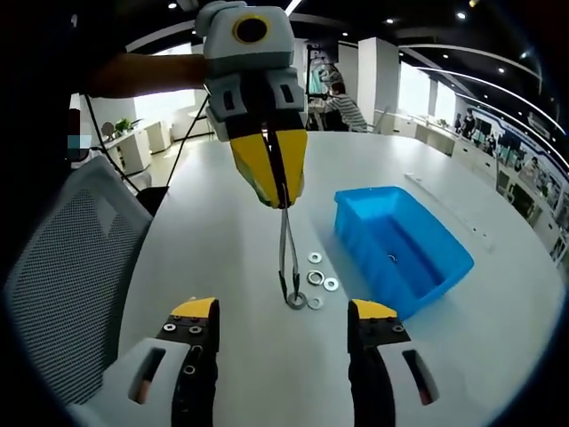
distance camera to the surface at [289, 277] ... 194 mm.
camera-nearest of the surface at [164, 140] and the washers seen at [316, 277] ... The washers seen at [316, 277].
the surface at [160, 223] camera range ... 263 mm.
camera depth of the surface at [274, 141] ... 111 mm.
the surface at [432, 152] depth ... 661 mm.
